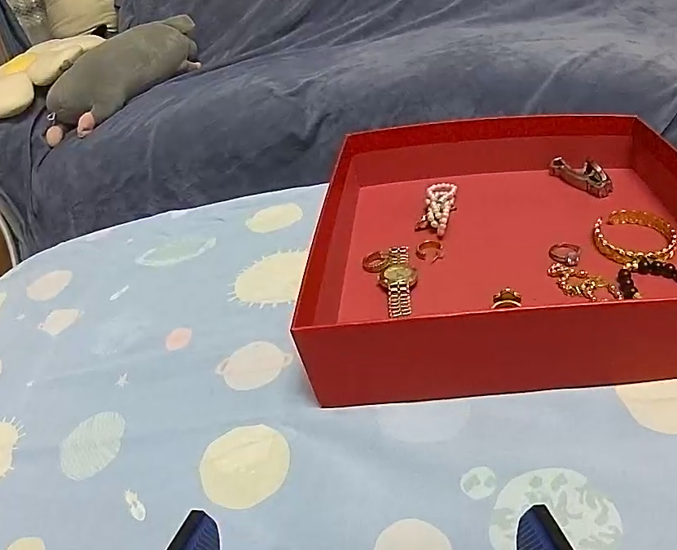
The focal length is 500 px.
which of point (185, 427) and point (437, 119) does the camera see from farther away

point (437, 119)

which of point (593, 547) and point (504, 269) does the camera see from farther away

point (504, 269)

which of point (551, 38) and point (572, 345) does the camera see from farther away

point (551, 38)

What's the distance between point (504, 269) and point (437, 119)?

roughly 59.5 cm

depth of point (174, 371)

roughly 28.1 cm

